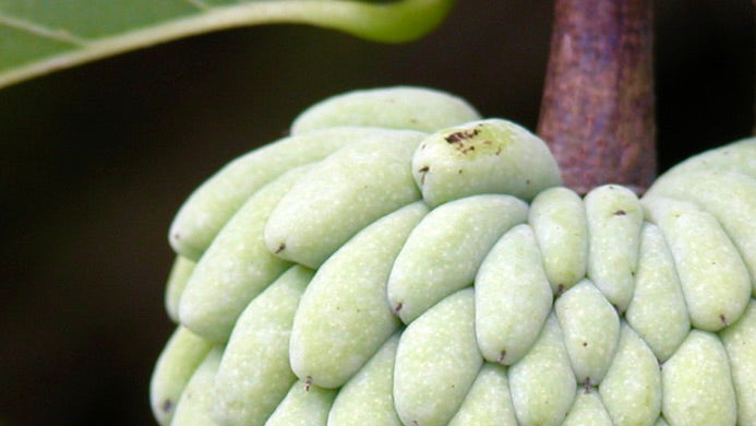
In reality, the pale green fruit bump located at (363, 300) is 1.0 centimeters wide.
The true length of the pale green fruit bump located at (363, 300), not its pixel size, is 2.1 centimeters.
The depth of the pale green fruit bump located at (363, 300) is 23.6 centimeters.
